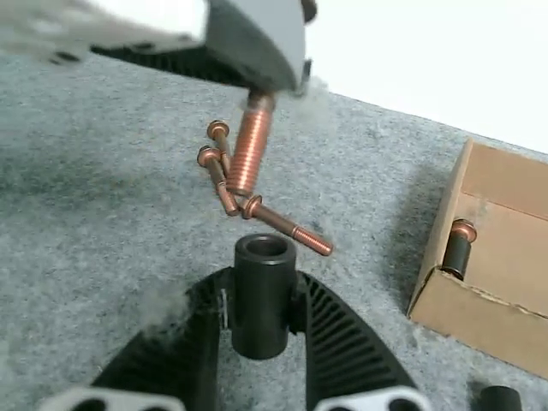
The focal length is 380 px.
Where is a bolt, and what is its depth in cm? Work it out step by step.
Pixel: (253, 209)
Endpoints: (242, 202), (332, 244)
Span in the image = √((332 − 242)² + (244 − 202)²) = 99 px
Real span ≈ 7.1 cm
Depth = focal length × real span ÷ span in the image = 380 × 7.1 ÷ 99 = 27.3 cm
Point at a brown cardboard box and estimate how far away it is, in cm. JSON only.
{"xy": [493, 312], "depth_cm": 20.2}
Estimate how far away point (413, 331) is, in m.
0.227
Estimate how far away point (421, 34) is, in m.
0.393
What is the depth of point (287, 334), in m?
0.124
